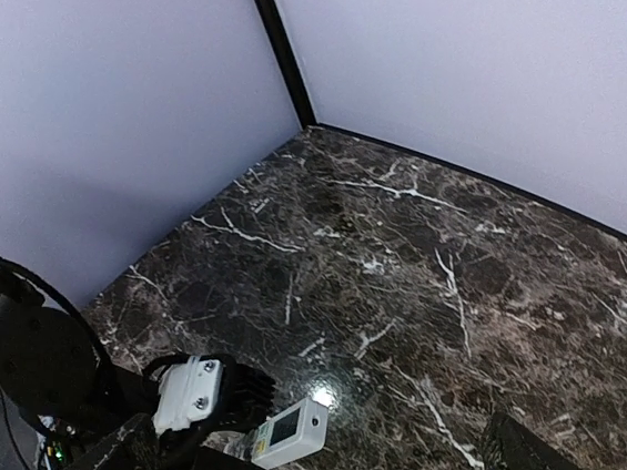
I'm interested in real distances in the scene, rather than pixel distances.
The distance separating pixel (40, 27) and pixel (42, 392) is roughly 61.5 cm.
From the viewpoint of this photo, pixel (117, 72) is 58.4 cm away.
The camera depth at pixel (42, 392) is 14.3 cm.
The distance from the camera to pixel (26, 286) is 21.8 cm.
Pixel (517, 212) appears at a camera distance of 51.4 cm.
Of pixel (228, 428) and pixel (396, 169), the one in front from the camera's view is pixel (228, 428).
In camera coordinates, pixel (40, 27) has a depth of 45.4 cm.
Pixel (117, 72) and pixel (396, 169) are 54.0 cm apart.
